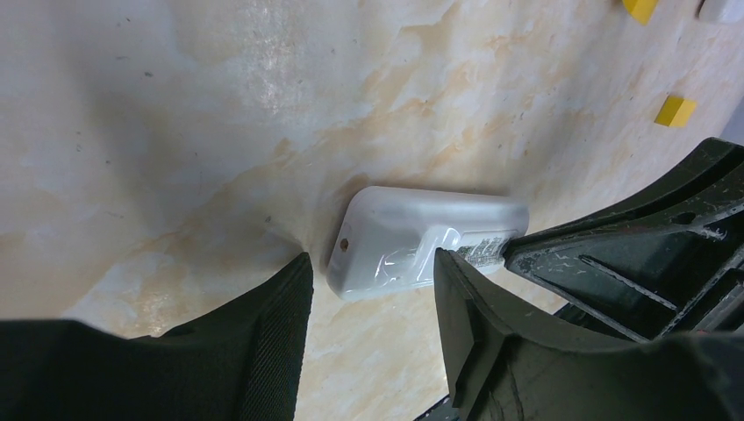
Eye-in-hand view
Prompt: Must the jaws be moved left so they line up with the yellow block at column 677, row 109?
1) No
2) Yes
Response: 1

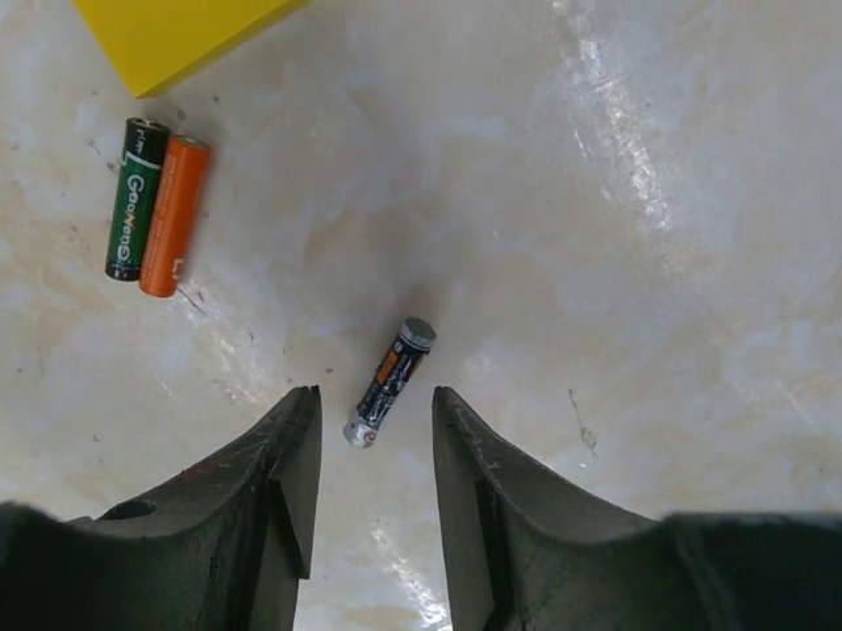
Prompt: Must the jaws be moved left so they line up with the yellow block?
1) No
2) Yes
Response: 2

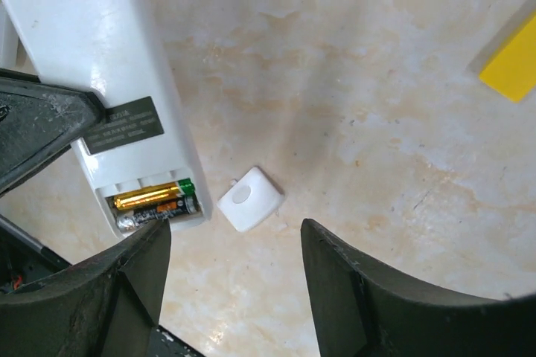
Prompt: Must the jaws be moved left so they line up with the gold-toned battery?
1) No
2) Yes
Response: 2

